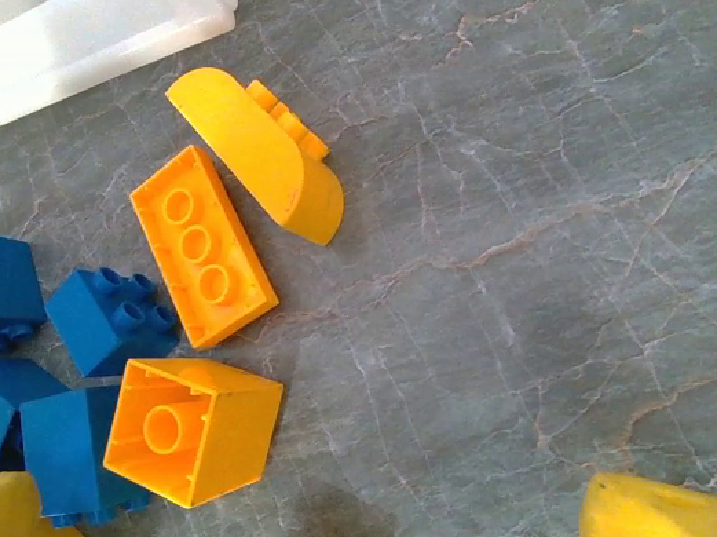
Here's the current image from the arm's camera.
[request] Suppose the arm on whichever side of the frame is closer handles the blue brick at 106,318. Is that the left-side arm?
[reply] yes
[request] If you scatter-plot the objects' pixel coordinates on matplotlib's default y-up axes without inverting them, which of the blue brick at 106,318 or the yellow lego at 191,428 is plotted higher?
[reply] the yellow lego
